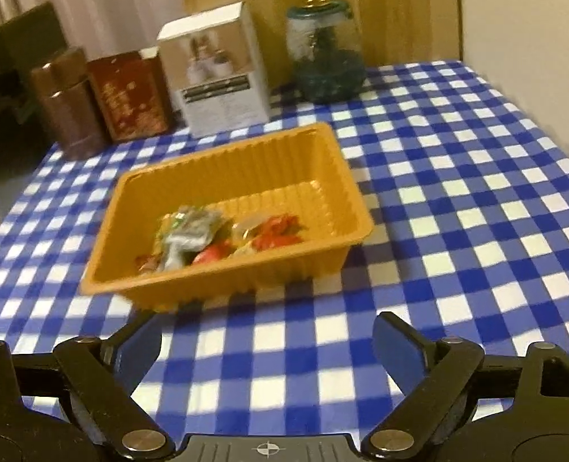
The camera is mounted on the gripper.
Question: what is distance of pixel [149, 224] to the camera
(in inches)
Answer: About 20.6 inches.

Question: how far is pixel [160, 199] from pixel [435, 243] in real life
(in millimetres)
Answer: About 338 millimetres.

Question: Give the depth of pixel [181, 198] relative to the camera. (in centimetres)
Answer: About 53.2 centimetres.

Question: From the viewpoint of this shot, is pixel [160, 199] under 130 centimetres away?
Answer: Yes.

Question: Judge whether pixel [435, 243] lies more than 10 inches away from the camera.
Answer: Yes.

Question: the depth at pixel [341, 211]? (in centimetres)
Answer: About 42.5 centimetres.

